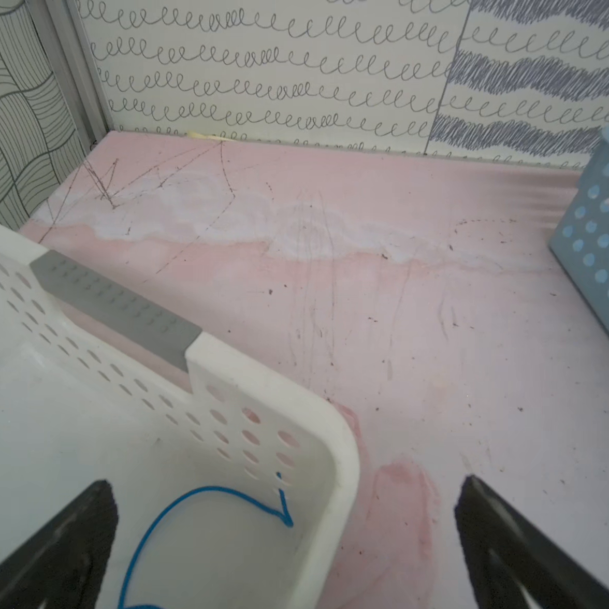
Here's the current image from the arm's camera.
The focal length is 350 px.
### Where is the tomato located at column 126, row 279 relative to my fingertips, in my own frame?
I can't tell, because I don't see any tomato.

### At which pixel can you see a white basket, and how far away, in cm?
column 333, row 447, 10.4 cm

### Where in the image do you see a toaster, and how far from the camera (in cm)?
This photo doesn't show any toaster.

